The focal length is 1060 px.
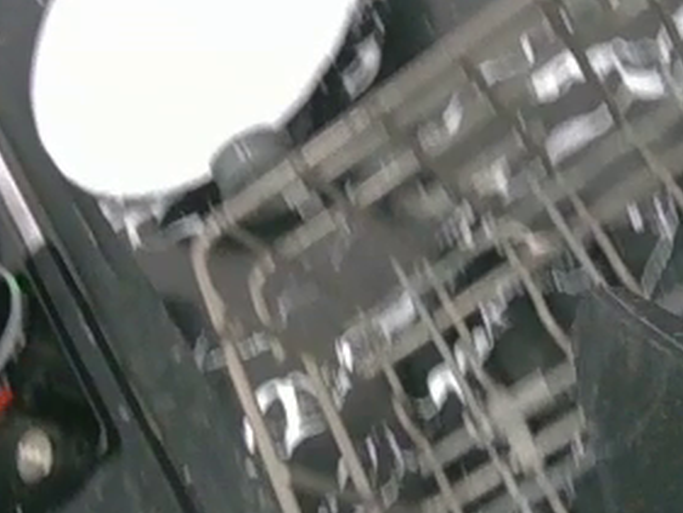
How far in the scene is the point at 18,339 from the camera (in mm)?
488

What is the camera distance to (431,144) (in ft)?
1.381

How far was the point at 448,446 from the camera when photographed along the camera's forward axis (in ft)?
1.230

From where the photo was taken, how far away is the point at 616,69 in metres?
0.392

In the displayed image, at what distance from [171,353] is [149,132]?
9.9 centimetres

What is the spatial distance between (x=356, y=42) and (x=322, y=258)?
0.328 feet

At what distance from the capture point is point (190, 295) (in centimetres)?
46.2

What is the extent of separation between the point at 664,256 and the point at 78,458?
0.256m

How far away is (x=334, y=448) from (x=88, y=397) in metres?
0.127

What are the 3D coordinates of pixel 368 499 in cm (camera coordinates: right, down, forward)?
(0.9, 8.6, 38.4)

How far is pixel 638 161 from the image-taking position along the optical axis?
376mm

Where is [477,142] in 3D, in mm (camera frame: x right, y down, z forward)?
(53, -45, 412)

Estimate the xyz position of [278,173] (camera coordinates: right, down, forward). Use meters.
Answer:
(-0.020, -0.026, 0.330)

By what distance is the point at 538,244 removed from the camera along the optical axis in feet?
1.262

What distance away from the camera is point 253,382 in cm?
42.6

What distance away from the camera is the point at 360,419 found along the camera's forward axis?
1.302 feet
